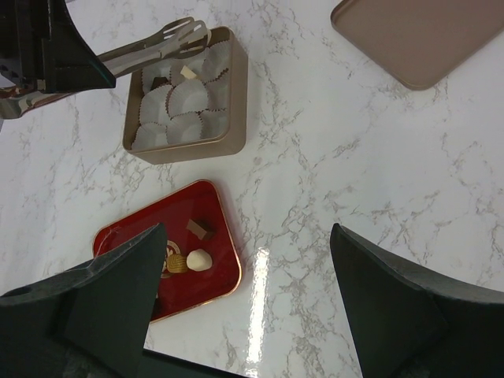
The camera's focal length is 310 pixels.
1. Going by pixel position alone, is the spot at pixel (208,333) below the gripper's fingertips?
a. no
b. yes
b
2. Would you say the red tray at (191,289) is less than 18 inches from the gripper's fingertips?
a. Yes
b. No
a
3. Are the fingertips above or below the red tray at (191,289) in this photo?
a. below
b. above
b
